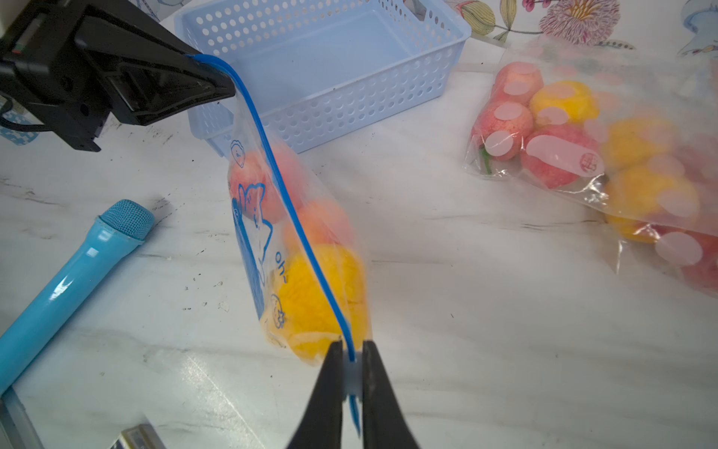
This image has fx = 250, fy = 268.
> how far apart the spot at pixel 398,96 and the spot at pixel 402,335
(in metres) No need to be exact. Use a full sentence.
The spot at pixel 402,335 lies at a distance from the spot at pixel 398,96 of about 0.27m.
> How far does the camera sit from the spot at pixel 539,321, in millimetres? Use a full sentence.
Seen from the camera, the spot at pixel 539,321 lies at a depth of 239mm.
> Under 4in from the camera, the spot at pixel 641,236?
No
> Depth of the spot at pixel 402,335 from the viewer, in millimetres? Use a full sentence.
The spot at pixel 402,335 lies at roughly 244mm from the camera.
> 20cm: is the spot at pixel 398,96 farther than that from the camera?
Yes
